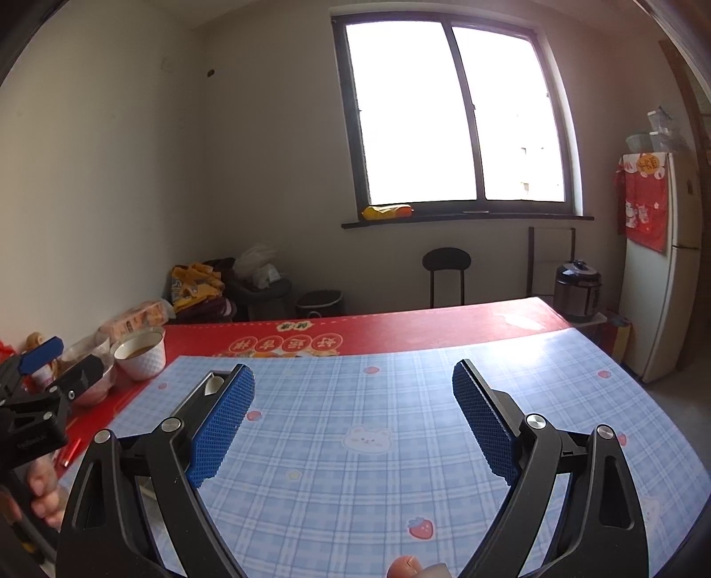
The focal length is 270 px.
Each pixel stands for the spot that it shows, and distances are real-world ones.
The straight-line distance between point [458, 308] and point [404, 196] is 93 centimeters.
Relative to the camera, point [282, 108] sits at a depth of 119 centimeters.
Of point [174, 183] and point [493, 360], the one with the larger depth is point [174, 183].
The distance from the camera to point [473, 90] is 116 centimeters.
